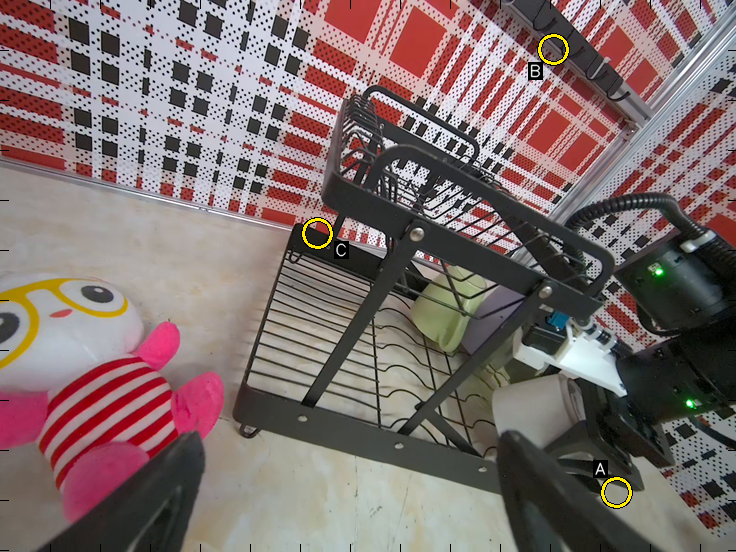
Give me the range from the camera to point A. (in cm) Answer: Around 48.8 cm.
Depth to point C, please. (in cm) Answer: Around 48.6 cm.
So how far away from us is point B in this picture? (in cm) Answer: Around 53.0 cm.
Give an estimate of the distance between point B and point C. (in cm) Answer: Around 48.4 cm.
